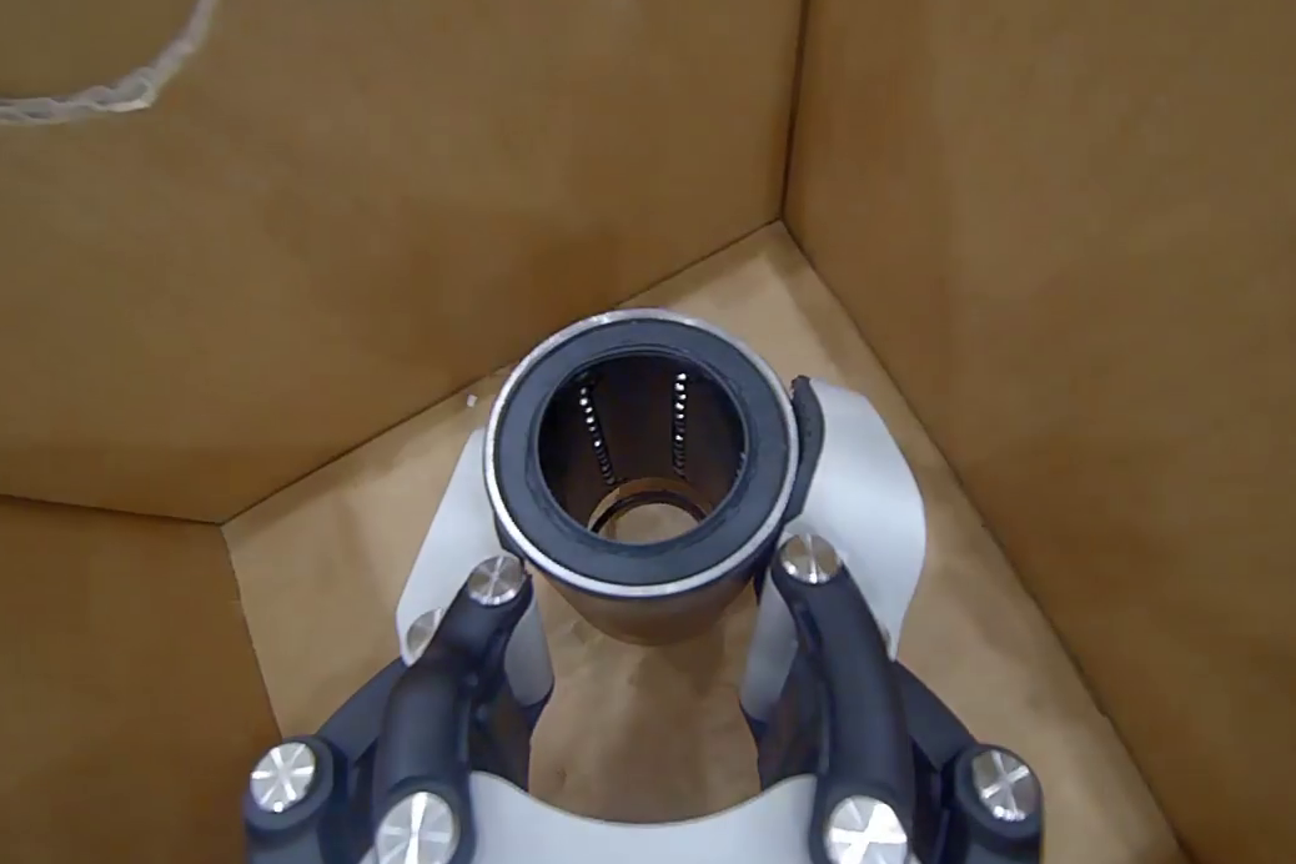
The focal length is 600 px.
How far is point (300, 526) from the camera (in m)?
0.191
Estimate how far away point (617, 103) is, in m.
0.119
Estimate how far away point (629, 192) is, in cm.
14.6
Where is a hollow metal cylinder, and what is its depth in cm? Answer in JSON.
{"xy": [642, 447], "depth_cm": 12.4}
